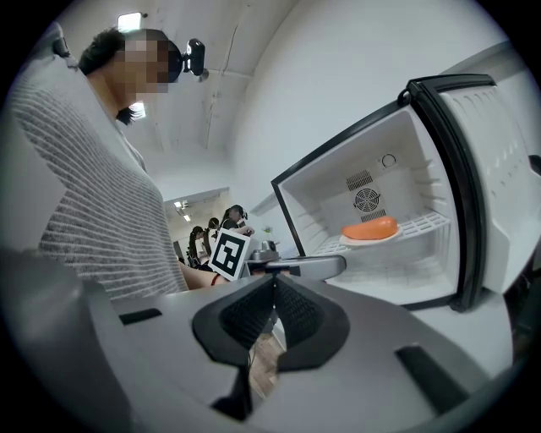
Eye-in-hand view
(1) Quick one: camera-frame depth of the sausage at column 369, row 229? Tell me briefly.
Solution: It's about 26 centimetres away.
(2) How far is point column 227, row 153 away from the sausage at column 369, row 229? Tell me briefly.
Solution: Roughly 304 centimetres.
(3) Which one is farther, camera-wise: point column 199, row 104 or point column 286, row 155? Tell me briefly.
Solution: It's point column 199, row 104.
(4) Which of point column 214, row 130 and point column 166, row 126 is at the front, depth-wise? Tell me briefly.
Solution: Point column 166, row 126 sits closer.
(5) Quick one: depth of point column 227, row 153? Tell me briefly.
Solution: Approximately 265 centimetres.
